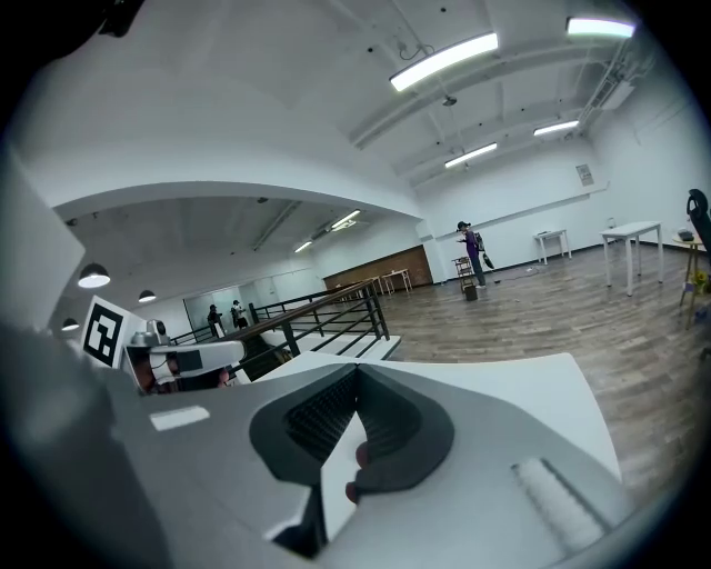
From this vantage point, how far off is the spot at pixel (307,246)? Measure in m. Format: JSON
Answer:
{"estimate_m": 6.84}
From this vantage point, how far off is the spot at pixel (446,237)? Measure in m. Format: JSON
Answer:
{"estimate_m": 4.66}
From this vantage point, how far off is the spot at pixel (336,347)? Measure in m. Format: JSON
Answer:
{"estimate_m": 2.42}
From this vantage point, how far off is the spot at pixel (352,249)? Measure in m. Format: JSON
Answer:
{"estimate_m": 6.70}
